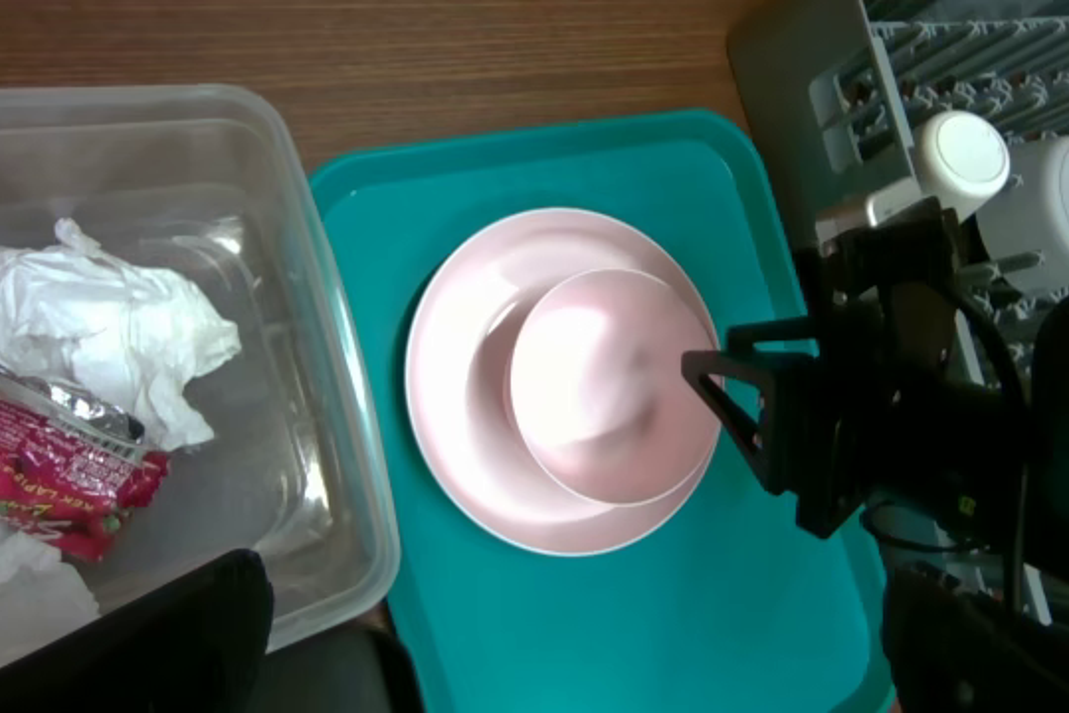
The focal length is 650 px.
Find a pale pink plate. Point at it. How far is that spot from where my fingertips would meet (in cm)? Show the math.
Where the fingertips would meet: at (574, 586), depth ≈ 9.5 cm
Pale pink plate: at (614, 422), depth ≈ 36.8 cm
Ahead = object depth - fingertip depth = 36.8 - 9.5 = 27.3 cm
Right of the fingertips ≈ 2.0 cm
Down from the fingertips ≈ 0.3 cm
Distance = √(ahead² + right² + down²) = √(27.3² + 2.0² + 0.3²) = 27.4 cm
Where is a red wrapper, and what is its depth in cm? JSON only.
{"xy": [56, 478], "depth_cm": 23.1}
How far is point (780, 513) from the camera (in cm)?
41.5
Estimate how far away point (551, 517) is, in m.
0.343
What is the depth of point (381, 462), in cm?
22.3
